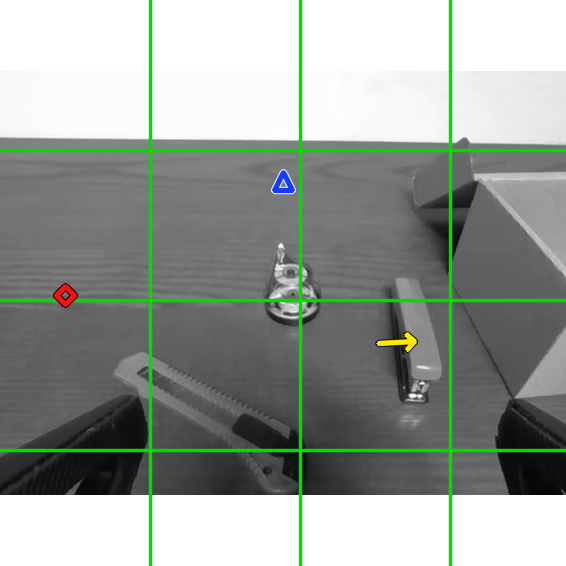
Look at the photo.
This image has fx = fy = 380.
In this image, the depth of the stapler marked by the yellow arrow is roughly 9.4 inches.
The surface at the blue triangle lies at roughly 19.2 inches from the camera.
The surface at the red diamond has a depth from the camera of 13.4 inches.
